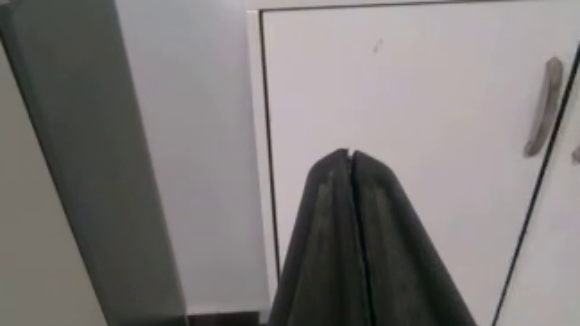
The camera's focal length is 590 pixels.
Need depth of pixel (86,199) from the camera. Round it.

60 centimetres

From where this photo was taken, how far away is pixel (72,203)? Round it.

57 centimetres

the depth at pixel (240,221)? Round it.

97 centimetres

